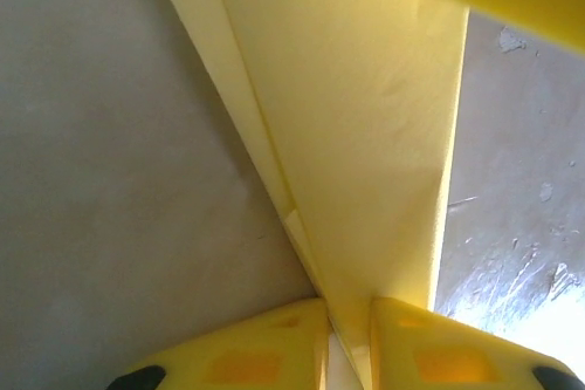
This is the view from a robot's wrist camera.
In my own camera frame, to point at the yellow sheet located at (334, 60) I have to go up.
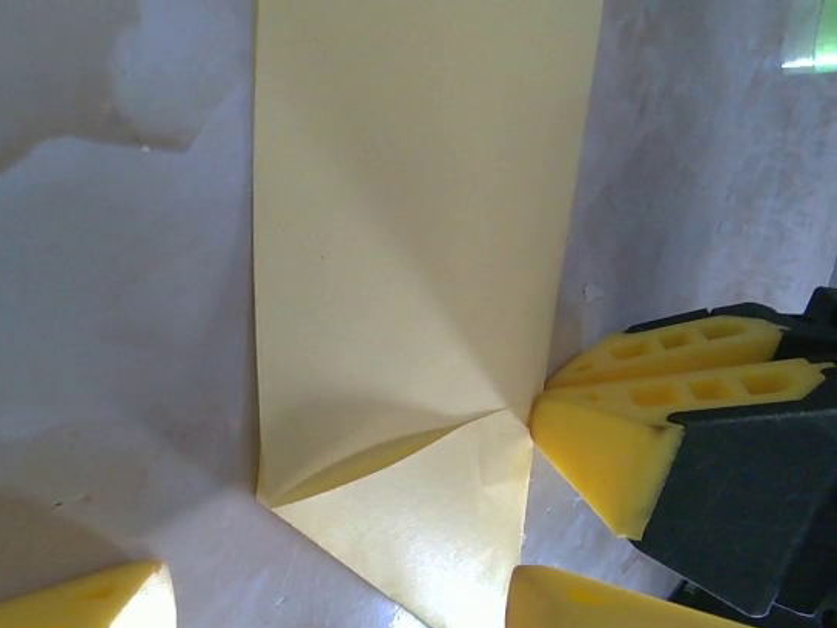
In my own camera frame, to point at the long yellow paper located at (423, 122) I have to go up.
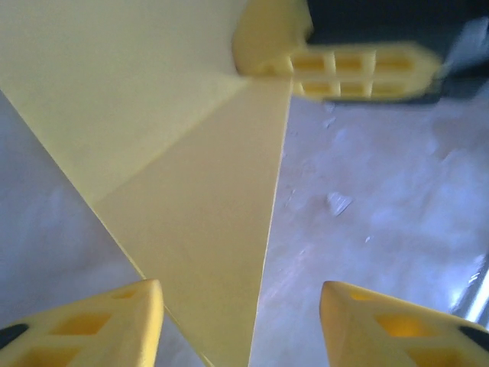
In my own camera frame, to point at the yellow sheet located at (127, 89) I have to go up.
